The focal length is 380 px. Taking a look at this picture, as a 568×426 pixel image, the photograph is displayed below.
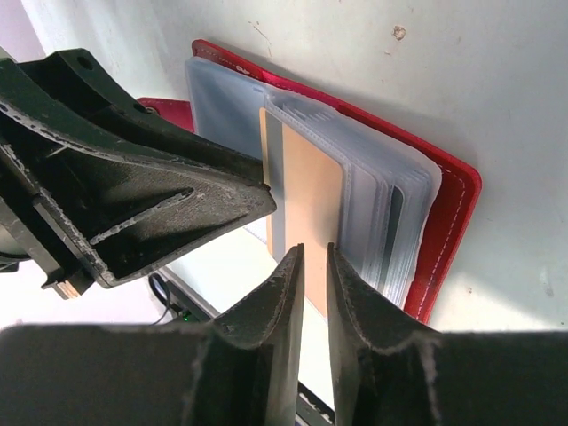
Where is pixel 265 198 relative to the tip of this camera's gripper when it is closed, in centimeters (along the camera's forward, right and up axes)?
(1.8, -2.0, 2.3)

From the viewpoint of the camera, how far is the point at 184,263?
1.424 ft

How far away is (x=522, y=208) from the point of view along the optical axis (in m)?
0.098

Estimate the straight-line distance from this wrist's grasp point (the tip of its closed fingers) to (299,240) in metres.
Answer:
0.027

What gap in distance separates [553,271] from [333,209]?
72 millimetres

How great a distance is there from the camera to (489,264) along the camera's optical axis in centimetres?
11.5

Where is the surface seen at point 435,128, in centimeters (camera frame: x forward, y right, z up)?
(11.0, 4.5, 2.5)

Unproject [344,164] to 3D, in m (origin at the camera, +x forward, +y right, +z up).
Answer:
(0.126, 0.020, 0.016)

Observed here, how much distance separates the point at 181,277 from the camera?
479mm

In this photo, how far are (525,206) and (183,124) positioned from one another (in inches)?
7.44

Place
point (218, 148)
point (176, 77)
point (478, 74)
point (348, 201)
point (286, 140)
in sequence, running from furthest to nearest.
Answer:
point (176, 77) → point (218, 148) → point (286, 140) → point (348, 201) → point (478, 74)

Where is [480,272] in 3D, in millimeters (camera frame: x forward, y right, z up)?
(118, 64, -19)

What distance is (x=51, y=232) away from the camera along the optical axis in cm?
17.6

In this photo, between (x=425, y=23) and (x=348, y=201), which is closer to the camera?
(x=425, y=23)

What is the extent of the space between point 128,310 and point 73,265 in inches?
24.83

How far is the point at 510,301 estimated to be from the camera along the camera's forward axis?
114 mm

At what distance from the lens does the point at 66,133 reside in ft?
0.503

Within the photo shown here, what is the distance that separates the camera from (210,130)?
0.685 feet

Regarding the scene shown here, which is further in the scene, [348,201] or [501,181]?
[348,201]

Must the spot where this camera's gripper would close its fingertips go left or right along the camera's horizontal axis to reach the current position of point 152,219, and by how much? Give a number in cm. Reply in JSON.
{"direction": "left", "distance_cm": 7.1}

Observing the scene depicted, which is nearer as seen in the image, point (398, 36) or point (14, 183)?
point (398, 36)

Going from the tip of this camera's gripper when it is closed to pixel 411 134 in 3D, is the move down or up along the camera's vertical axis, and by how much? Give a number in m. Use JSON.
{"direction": "up", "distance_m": 0.042}

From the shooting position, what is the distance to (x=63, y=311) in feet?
2.238

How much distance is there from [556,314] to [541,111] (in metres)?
0.059

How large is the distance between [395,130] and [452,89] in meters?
0.024

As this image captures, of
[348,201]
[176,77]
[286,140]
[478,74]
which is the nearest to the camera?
[478,74]

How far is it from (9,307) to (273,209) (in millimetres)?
641
